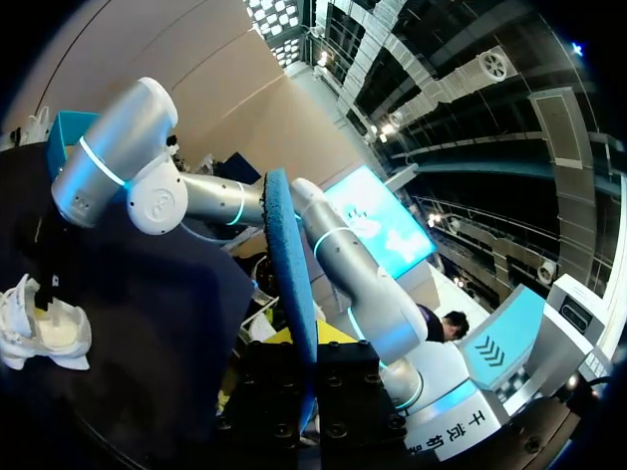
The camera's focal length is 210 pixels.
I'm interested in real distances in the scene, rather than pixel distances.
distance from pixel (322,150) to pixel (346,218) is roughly 0.84 m
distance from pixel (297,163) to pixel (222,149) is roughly 0.95 m
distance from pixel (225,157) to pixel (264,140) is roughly 0.51 m
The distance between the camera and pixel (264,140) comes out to 2.17 m.
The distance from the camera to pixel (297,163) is 2.17 m.
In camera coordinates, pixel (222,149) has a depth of 2.21 m.
